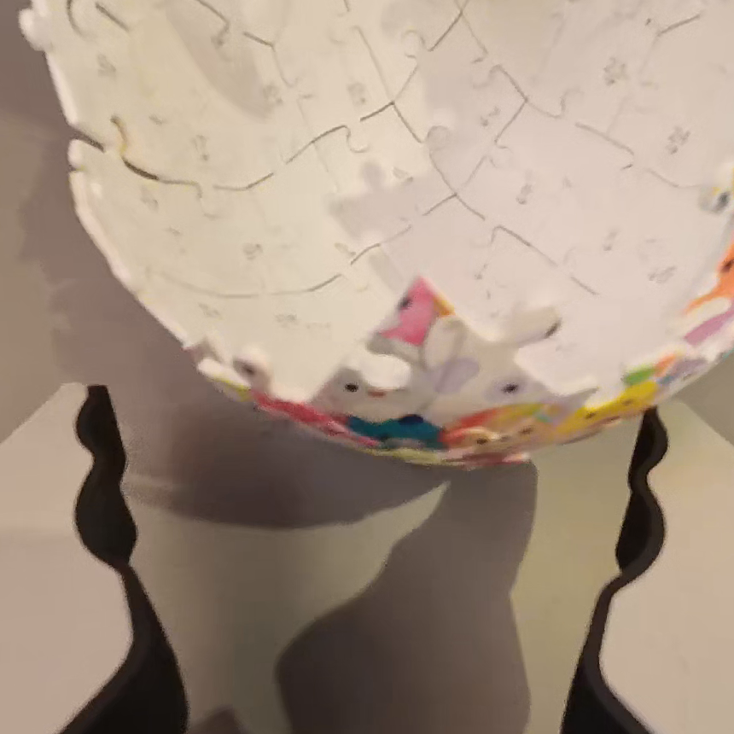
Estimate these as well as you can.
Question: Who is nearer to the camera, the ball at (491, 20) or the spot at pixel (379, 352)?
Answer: the spot at pixel (379, 352)

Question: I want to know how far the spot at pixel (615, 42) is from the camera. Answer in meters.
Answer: 0.132 m

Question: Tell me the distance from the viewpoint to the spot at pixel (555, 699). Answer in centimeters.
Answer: 15.4 cm

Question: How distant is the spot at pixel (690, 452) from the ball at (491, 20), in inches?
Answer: 3.7 in

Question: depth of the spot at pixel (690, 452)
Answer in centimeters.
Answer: 10.3 cm

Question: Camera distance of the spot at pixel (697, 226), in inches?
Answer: 4.5 in

